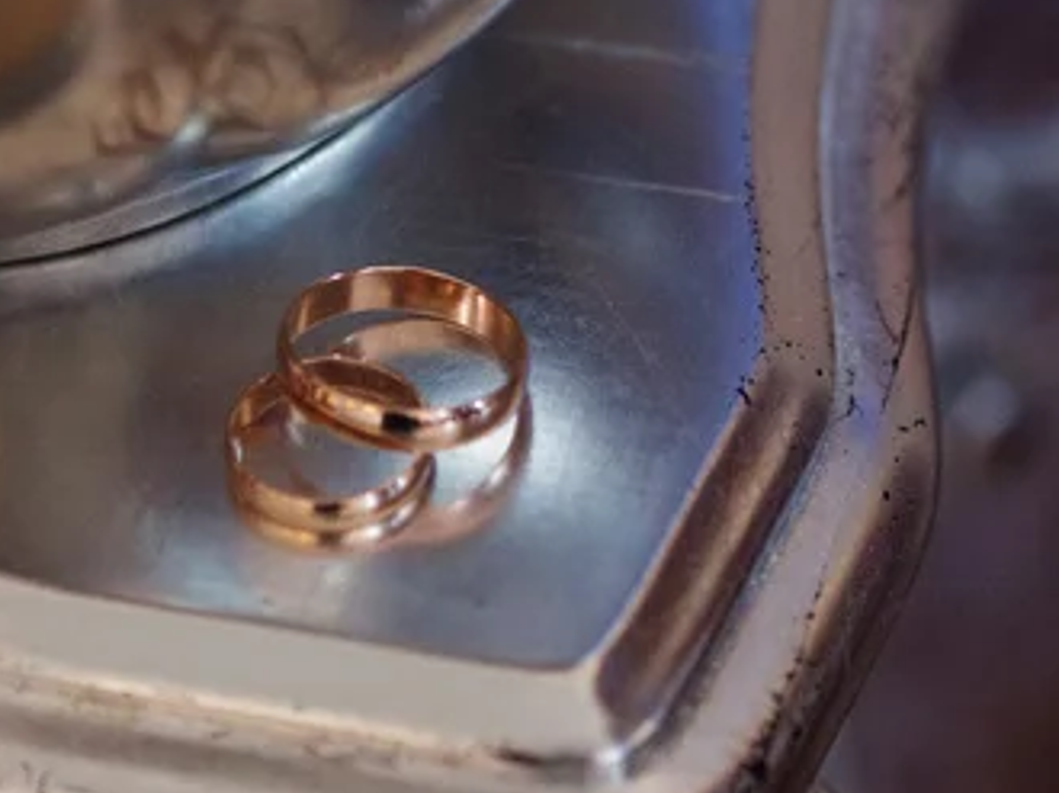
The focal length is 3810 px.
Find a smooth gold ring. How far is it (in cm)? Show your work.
Location: (412, 412)
Opposite edges: (280, 341), (524, 374)
Size in pixels = sqrt((524 - 280)**2 + (374 - 341)**2) = 246 px
True size ~ 2.0 cm
Depth = focal length * true size / size in pixels = 3810 * 2.0 / 246 = 31.0 cm
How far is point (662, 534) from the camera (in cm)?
30.5
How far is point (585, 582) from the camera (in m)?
0.302
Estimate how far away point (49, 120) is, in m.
0.306
